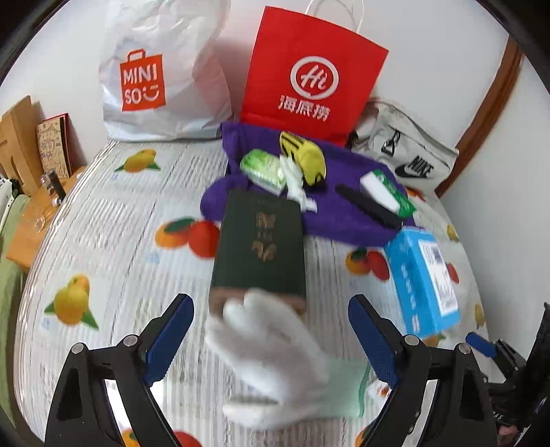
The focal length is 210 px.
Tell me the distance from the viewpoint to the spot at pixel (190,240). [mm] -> 233
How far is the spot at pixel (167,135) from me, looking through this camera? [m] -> 0.298
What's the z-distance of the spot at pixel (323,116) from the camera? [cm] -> 34.4
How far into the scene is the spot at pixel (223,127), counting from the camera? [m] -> 0.316
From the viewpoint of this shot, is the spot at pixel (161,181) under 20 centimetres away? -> No.
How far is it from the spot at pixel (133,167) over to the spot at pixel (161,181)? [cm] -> 6.7
